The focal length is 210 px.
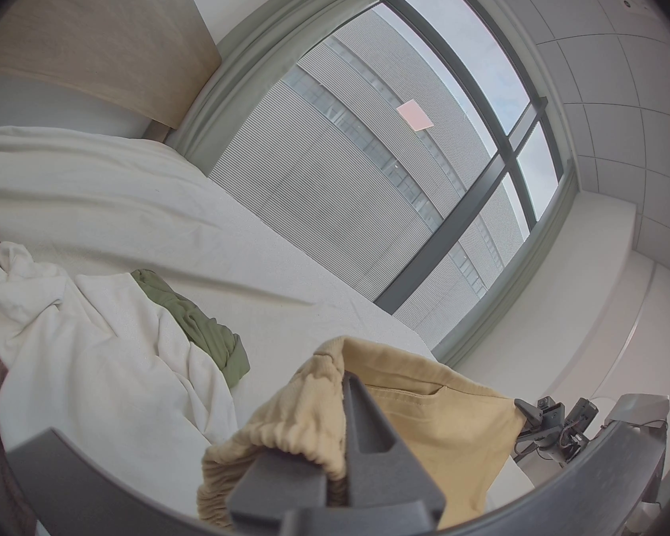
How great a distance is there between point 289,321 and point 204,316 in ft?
0.661

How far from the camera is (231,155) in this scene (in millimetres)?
904

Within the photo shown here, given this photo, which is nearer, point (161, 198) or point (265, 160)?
point (161, 198)

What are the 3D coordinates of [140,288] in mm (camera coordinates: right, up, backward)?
(-203, -22, -163)

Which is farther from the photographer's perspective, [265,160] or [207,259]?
[265,160]

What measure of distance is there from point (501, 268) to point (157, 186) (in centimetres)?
227.1

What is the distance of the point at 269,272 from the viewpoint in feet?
1.642

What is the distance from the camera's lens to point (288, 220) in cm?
111.5

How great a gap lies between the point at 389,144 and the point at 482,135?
82.5 centimetres

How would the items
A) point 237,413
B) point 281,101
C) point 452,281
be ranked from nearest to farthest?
point 237,413 → point 281,101 → point 452,281

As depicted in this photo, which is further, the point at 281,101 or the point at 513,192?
the point at 513,192

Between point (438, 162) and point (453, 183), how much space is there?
19.6 centimetres

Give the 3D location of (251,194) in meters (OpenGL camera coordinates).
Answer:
(-0.443, 0.389, -1.009)

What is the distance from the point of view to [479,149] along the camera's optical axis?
4.007ft

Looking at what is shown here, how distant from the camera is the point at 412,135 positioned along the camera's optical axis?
1099 mm

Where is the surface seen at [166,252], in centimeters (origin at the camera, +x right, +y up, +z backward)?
(-26.0, 2.4, -26.1)

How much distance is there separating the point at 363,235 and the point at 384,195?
0.915 feet

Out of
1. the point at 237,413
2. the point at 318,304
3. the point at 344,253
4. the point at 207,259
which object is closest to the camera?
the point at 237,413

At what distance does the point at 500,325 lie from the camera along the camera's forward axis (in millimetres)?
1581

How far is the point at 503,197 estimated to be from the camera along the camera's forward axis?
1.312m

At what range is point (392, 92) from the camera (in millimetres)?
972

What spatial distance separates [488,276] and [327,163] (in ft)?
5.247

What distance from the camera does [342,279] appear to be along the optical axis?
1344 mm
